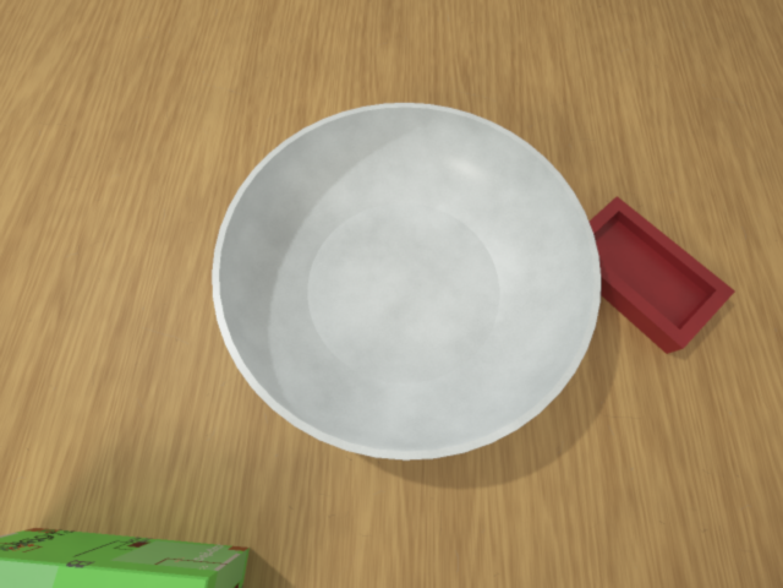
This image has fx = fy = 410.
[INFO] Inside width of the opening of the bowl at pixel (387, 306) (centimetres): 20.6 cm
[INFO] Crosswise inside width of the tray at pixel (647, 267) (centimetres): 4.0 cm
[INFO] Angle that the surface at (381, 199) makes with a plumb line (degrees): 62 deg
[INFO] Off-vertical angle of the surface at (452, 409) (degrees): 50 deg
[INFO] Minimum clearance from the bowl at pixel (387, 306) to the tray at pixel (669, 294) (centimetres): 1.7 cm
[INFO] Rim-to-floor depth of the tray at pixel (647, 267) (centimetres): 0.8 cm
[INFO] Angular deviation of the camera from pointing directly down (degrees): 20 deg
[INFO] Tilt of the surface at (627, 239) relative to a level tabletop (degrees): 0 deg
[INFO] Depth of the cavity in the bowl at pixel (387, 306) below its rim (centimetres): 5.1 cm
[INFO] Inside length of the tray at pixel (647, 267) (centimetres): 7.8 cm
